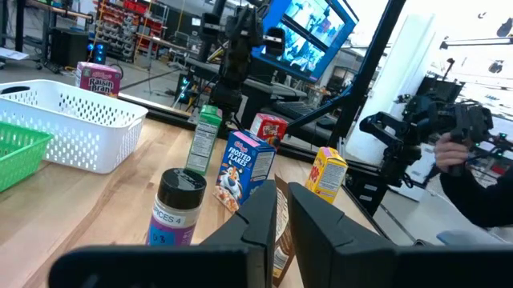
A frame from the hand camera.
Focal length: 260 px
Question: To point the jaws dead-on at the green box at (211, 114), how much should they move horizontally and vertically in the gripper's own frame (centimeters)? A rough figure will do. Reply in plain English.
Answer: The in-plane displacement from the gripper axis to the green box at (211, 114) amounts to 9 cm left and 5 cm down.

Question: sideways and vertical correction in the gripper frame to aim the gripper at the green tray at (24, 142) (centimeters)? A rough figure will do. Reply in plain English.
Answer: In the tool frame, pointing the fingers straight at the green tray at (24, 142) calls for a shift of 32 cm left and 6 cm down.

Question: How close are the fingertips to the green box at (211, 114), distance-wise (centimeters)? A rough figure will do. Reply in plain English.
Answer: The separation between the fingertips and the green box at (211, 114) measures 37 cm.

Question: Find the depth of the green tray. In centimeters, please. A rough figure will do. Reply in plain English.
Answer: The distance between the lens and the green tray is 34 cm.

